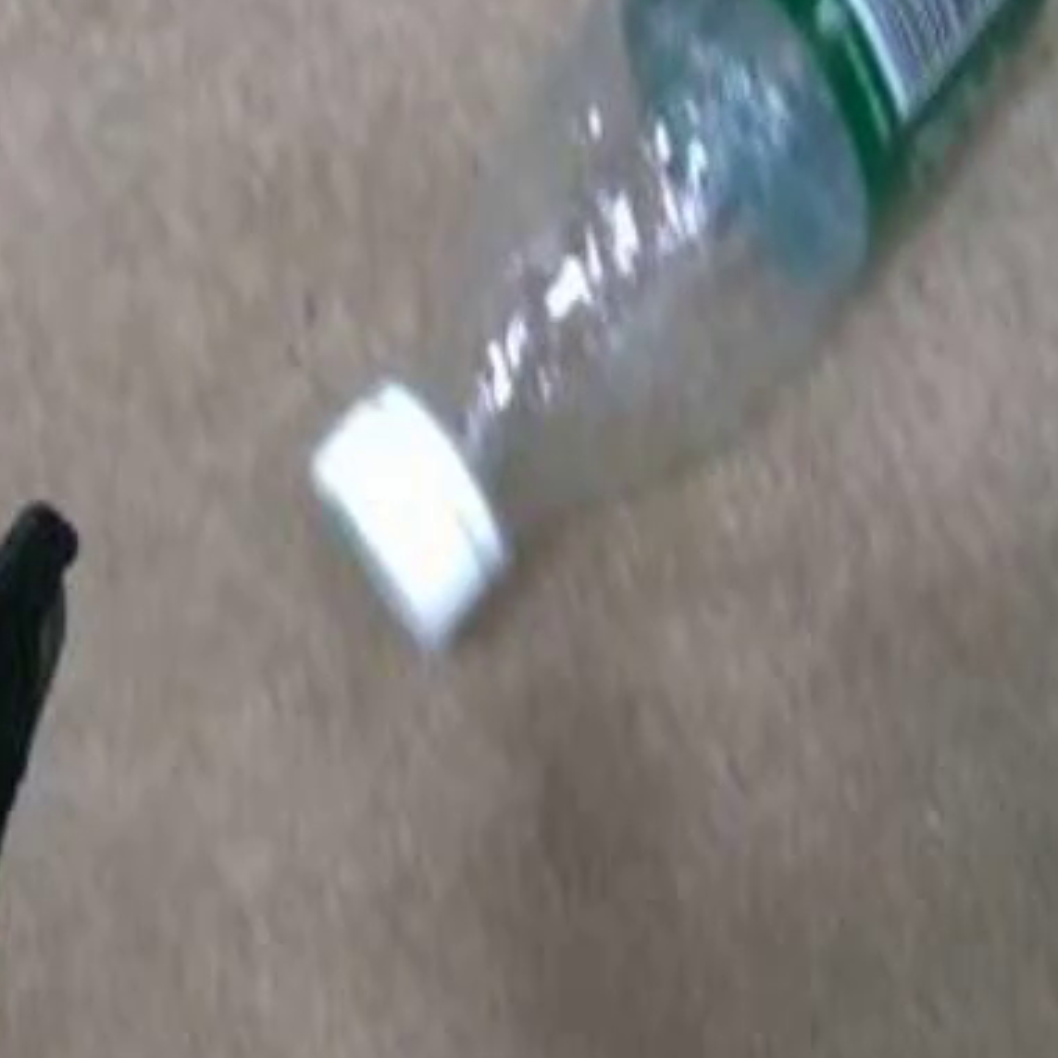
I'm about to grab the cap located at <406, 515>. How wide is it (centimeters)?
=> Somewhere near 2.1 cm.
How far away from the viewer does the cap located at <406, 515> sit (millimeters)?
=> Somewhere near 217 mm.
